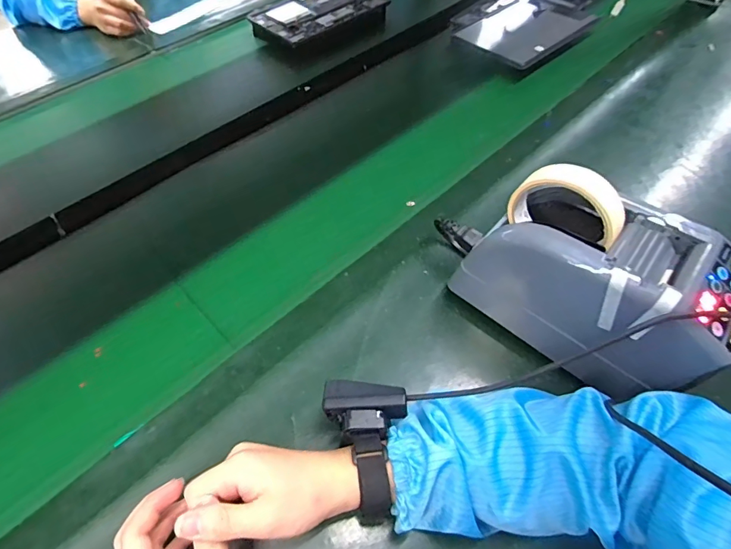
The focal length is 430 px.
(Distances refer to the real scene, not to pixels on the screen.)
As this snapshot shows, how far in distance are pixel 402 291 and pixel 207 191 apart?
0.367 metres

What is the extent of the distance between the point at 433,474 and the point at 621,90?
73.7 cm

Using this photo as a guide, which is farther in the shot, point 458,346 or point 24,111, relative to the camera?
point 24,111

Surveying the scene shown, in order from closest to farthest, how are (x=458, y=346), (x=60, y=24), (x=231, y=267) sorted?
(x=458, y=346)
(x=231, y=267)
(x=60, y=24)

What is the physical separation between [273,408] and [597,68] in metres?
0.853

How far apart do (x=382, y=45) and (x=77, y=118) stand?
0.596m

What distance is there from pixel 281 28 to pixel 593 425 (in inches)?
32.81

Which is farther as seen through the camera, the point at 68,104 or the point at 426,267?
the point at 68,104

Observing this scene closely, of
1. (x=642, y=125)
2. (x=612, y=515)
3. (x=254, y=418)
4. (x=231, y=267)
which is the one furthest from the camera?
(x=642, y=125)

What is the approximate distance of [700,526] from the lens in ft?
0.848

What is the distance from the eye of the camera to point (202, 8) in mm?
938

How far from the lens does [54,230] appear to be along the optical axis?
0.530 meters

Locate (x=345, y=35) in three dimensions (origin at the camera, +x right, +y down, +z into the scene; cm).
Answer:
(-4.3, -48.3, 86.8)

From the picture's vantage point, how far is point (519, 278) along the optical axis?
0.423m

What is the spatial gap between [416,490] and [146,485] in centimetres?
23.1

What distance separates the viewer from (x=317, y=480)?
314 mm

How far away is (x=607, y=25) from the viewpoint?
828 mm

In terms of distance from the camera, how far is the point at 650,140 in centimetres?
67.9

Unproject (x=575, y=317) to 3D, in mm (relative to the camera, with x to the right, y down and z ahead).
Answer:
(185, 39, 399)

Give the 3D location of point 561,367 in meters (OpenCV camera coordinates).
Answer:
(0.190, 0.091, 0.436)

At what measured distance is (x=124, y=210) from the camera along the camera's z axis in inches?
23.42

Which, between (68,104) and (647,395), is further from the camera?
(68,104)

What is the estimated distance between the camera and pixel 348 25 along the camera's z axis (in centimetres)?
85.6
